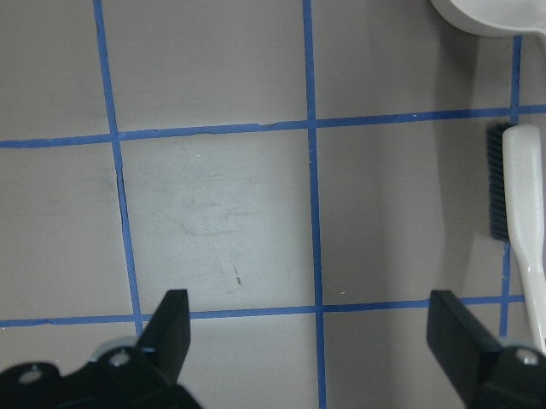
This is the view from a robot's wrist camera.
The 3D distance between the spot at (123, 378) and the spot at (151, 48) comes to 445 millimeters.
The 3D distance between the spot at (441, 204) and the spot at (268, 159) comes to 220 millimeters.
The 3D distance between the spot at (324, 308) and the spot at (455, 383) comes to 405 millimeters.
Measured from the camera, the farther of the spot at (123, 378) and the spot at (151, 48) is the spot at (151, 48).
The spot at (268, 159) lies at roughly 483 millimeters from the camera.
The photo places the spot at (455, 383) at a depth of 121 millimeters.
The distance between the lens and the spot at (441, 204) is 490 millimeters.
In camera coordinates, the spot at (324, 308) has a depth of 518 millimeters.
